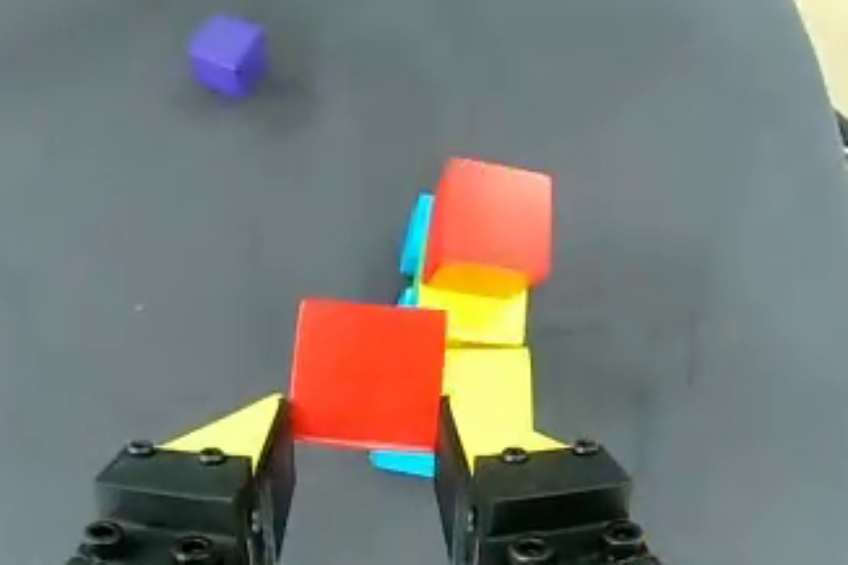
(1) Estimate the camera's range to the red cube. Report lengths in meters.
Solution: In this image, the depth of the red cube is roughly 0.107 metres.
(2) Does the red cube fit in 0.06 metres of space side to side?
Solution: yes
